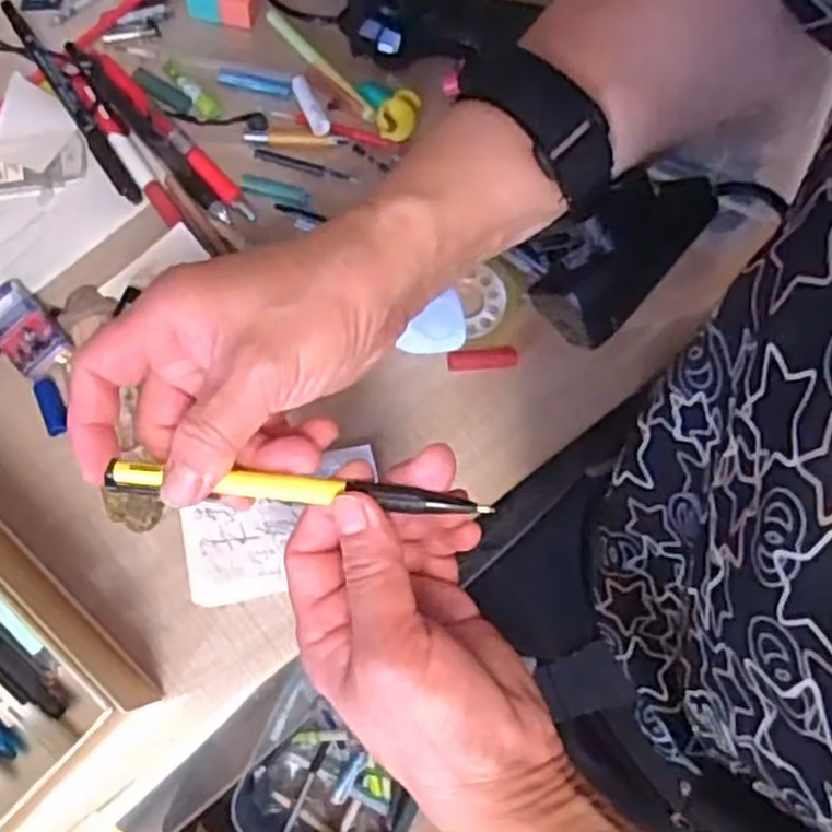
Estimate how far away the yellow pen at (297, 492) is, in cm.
29.3
